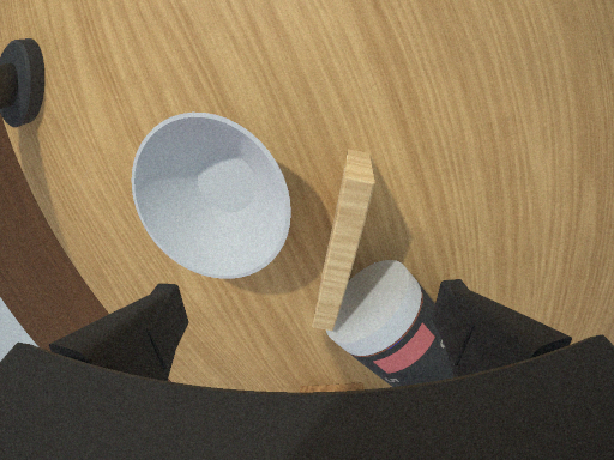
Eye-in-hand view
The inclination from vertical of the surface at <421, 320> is 35 degrees.
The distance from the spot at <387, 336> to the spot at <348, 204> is 7.6 cm.
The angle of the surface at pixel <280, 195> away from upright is 35 degrees.
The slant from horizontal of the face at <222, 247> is 51 degrees.
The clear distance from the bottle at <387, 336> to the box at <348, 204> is 0.5 cm.
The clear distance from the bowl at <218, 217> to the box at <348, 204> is 2.2 cm.
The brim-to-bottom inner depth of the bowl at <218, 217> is 3.4 cm.
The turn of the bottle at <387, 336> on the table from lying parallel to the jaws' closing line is 48 degrees.
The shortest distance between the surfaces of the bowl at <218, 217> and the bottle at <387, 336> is 5.7 cm.
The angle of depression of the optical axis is 60 degrees.
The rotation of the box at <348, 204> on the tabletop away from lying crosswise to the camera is 82 degrees.
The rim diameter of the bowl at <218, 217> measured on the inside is 9.6 cm.
